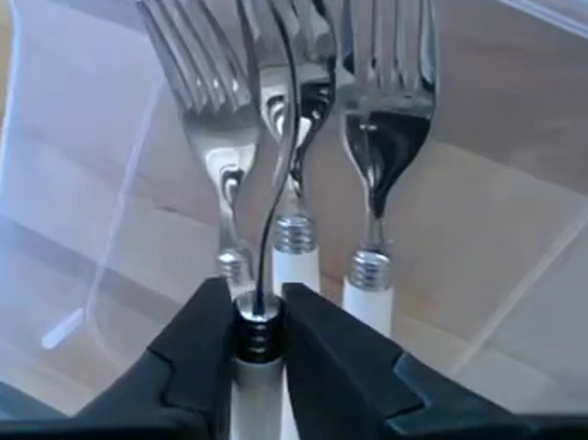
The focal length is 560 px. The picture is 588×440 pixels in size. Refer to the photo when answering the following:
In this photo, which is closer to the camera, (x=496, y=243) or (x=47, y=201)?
(x=496, y=243)

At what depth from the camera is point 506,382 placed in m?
0.17

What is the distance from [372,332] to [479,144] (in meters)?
0.08

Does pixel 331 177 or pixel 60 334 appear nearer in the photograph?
pixel 331 177

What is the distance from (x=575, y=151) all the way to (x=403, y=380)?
0.09 metres

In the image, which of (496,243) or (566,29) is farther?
(496,243)

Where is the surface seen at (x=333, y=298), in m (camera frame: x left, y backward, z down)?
(-0.012, -0.178, 0.024)

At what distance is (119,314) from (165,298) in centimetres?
2.5

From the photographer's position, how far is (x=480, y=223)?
0.15m

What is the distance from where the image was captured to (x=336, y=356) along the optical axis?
0.07 metres

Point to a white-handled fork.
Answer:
[258,309]

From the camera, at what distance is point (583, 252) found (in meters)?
0.15

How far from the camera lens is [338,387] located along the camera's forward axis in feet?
0.24

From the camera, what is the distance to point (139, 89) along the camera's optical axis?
165 mm

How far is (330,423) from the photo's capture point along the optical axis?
0.256 ft

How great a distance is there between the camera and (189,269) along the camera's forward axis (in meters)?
0.19

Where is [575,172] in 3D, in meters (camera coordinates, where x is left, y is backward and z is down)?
(-0.066, -0.142, -0.012)

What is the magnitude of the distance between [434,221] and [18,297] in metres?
0.17
